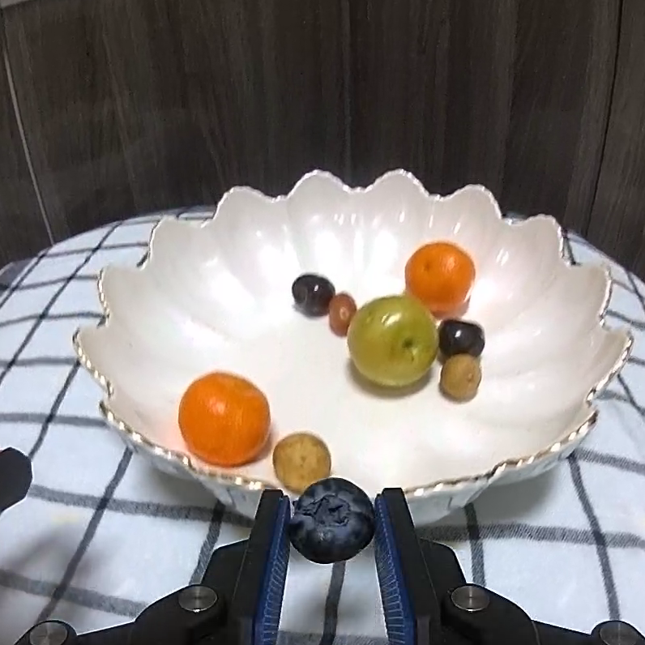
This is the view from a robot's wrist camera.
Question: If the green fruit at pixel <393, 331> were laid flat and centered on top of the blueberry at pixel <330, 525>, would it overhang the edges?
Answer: yes

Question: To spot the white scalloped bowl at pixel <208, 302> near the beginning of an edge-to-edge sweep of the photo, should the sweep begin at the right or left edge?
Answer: left

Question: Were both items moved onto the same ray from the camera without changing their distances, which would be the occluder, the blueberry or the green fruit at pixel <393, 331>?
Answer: the blueberry

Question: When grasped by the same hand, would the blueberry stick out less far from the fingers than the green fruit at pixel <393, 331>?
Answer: yes

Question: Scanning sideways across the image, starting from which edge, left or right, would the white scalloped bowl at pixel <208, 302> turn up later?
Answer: right

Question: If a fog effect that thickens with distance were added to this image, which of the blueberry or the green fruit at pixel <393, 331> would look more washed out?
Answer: the green fruit

